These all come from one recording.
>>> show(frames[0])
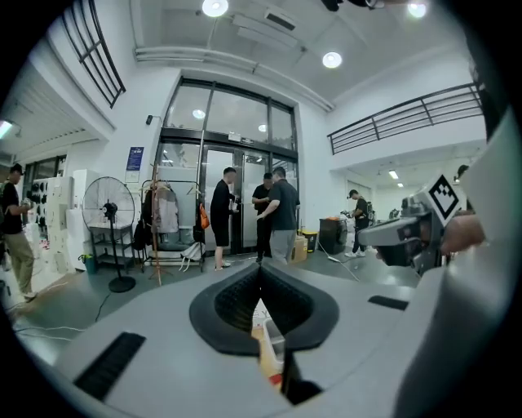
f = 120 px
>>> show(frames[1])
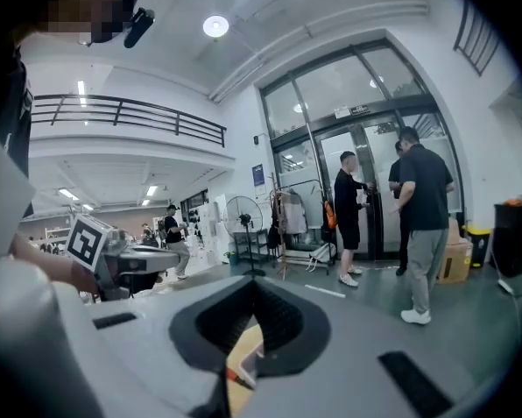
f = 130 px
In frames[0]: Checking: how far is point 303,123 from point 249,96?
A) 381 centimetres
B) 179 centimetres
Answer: B
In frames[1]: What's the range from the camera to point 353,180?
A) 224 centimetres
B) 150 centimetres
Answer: B
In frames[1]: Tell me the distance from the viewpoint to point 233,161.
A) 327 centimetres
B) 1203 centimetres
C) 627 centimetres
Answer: A
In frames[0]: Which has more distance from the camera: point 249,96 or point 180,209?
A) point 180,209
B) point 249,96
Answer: B
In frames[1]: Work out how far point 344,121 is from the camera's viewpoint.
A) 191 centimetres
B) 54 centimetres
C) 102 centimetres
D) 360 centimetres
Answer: A
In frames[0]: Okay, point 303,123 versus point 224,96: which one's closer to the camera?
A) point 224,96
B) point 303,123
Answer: A
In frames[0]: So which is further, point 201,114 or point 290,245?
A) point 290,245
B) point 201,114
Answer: B
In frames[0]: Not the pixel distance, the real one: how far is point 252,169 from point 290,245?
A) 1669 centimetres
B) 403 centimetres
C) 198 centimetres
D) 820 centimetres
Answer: C
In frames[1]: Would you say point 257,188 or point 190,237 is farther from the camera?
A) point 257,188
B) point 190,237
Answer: B
